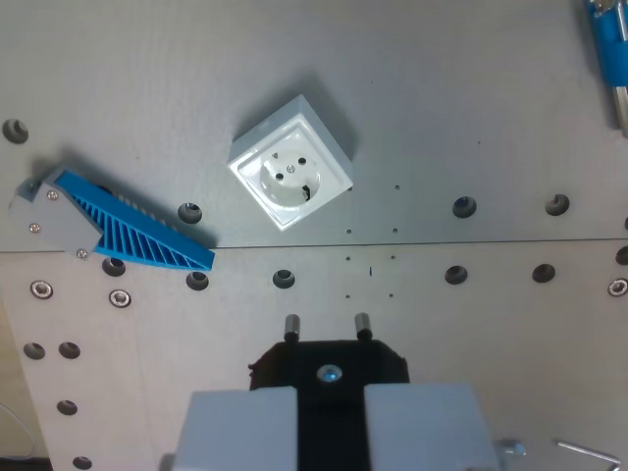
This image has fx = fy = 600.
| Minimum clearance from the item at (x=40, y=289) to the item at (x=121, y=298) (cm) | 4.5 |
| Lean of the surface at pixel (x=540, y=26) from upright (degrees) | 90 |
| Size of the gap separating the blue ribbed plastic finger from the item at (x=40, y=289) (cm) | 8.2 |
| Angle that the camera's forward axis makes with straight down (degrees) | 27 |
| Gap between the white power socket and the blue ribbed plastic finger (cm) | 6.6 |
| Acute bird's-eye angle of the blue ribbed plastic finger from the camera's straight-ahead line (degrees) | 55 |
